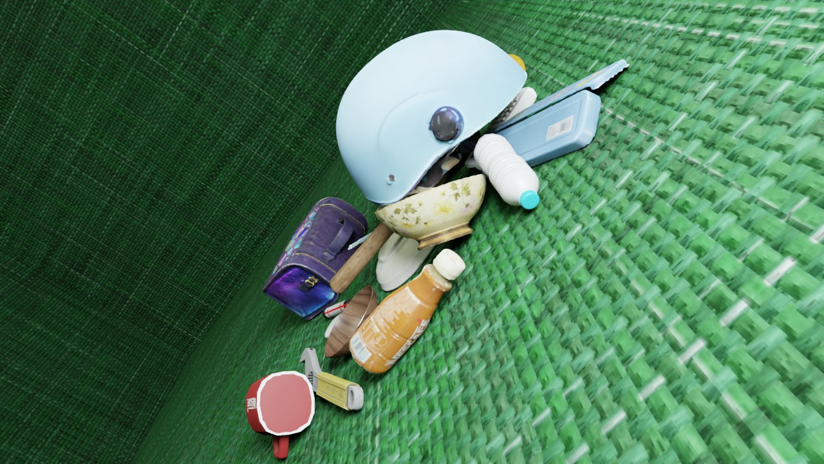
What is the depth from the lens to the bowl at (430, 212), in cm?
72.8
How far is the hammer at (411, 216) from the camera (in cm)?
87.7
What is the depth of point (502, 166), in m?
0.64
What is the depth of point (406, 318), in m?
0.64
